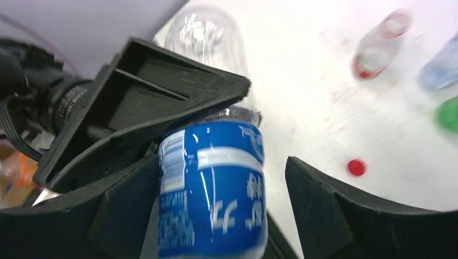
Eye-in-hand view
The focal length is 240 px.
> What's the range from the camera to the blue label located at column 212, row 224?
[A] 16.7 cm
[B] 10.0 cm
B
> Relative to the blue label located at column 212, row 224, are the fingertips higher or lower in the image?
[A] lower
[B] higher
B
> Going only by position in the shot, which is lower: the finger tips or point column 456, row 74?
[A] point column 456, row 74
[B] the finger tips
B
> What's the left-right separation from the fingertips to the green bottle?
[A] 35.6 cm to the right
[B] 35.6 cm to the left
A
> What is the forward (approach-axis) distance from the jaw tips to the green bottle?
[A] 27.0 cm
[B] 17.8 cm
B
